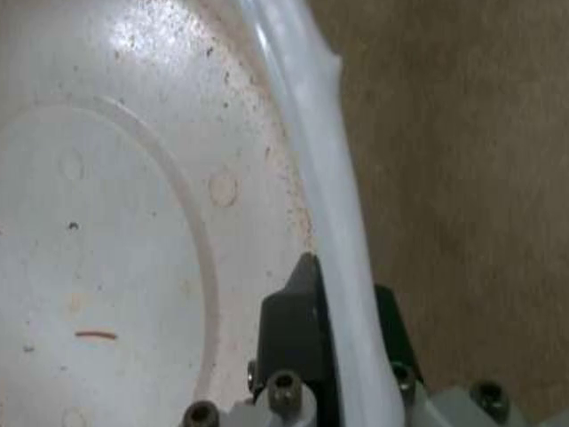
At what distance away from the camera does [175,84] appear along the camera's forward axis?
0.543 ft

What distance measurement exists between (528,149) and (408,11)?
228mm

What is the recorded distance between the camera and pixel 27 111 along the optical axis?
0.18 metres

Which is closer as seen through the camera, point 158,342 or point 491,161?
point 158,342

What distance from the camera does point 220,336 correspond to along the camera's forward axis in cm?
17.2

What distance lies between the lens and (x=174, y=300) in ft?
0.57

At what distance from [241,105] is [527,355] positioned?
0.65m

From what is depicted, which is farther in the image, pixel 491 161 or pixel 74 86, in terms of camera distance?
pixel 491 161

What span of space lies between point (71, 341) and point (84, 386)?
1.5 centimetres

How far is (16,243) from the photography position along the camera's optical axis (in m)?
0.18

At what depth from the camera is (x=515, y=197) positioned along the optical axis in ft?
2.08

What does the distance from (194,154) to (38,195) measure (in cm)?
6.9

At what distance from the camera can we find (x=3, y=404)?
182 mm

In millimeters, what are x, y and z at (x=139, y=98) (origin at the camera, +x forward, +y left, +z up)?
(169, 55, 33)

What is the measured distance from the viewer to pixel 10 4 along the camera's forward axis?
17.0 cm

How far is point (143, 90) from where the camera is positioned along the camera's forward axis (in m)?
0.17

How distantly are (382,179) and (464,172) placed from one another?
12.3cm

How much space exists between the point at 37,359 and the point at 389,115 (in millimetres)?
595

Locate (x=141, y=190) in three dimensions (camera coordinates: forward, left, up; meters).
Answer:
(0.174, 0.056, 0.007)

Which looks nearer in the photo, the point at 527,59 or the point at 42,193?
the point at 42,193

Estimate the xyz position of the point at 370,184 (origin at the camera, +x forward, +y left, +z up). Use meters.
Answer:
(0.712, -0.140, 0.034)
